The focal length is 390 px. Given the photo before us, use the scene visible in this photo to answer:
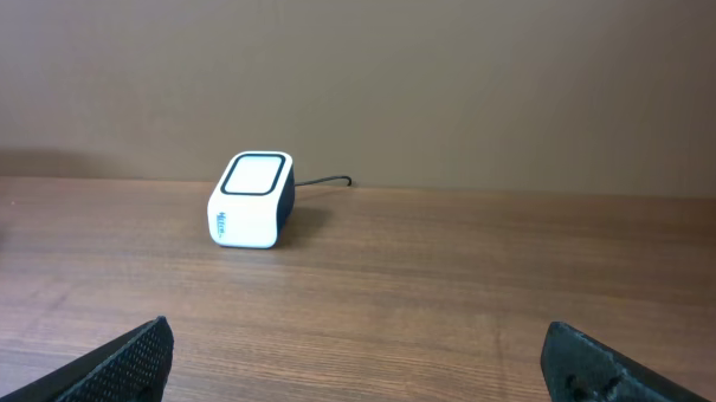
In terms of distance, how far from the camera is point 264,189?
47.9 centimetres

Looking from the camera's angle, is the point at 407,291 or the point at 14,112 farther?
the point at 14,112

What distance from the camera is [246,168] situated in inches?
20.16

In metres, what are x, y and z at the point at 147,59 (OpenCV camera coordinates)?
(-0.334, -0.225, 0.604)

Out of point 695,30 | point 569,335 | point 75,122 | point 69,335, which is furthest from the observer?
point 75,122

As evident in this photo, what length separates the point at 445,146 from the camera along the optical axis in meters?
0.59

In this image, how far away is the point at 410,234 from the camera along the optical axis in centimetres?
50.3

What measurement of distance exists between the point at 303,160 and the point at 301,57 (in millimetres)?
163

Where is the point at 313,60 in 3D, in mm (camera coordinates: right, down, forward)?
(-66, -208, 568)

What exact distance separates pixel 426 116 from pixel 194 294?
398mm

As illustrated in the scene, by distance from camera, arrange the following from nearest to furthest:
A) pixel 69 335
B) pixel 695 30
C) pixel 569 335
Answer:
pixel 569 335 < pixel 69 335 < pixel 695 30

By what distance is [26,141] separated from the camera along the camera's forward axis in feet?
2.31

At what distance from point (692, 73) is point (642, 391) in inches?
24.49

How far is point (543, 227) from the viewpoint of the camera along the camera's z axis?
0.51 meters

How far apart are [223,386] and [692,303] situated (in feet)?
1.45

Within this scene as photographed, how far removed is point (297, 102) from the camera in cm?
60.0

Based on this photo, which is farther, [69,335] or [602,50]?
[602,50]

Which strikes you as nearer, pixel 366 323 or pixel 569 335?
pixel 569 335

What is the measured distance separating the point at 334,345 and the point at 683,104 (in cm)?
56.3

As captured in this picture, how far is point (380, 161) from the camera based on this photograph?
623mm

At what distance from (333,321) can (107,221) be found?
1.322ft

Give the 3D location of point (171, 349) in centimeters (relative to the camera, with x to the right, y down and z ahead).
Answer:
(-4.7, 3.8, 9.6)

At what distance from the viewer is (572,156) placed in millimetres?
573
